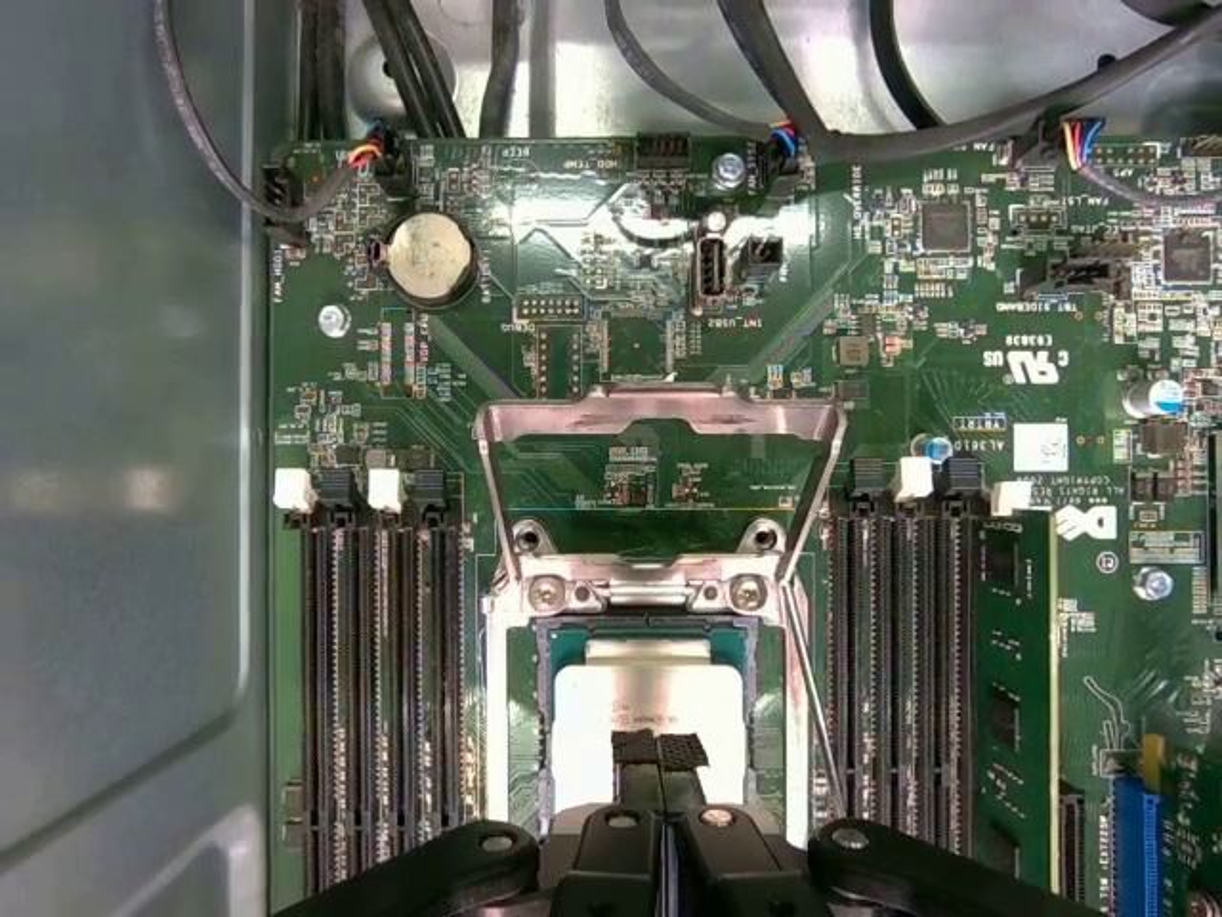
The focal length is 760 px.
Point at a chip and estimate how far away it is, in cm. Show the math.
Position in the image: (944, 220)
Endpoints: (921, 227), (969, 227)
Apparent span = 969 − 921 = 48 px
True span ≈ 1.1 cm
Depth = focal length × true span / apparent span = 760 × 1.1 / 48 = 17.4 cm
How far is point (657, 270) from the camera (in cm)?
18.0
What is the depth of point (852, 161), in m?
0.173
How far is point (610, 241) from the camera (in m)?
0.180
